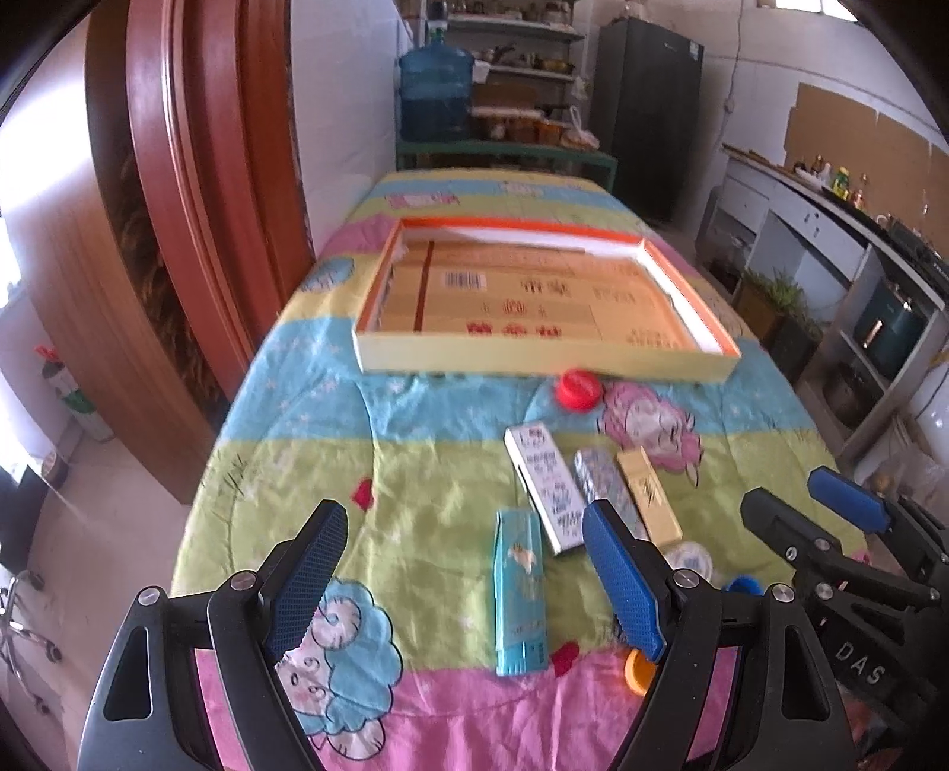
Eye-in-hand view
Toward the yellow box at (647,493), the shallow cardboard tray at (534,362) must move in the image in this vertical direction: down.
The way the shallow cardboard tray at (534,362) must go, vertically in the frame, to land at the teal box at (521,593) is down.
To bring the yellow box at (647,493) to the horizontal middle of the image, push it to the left.
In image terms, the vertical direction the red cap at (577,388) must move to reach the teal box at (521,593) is down.
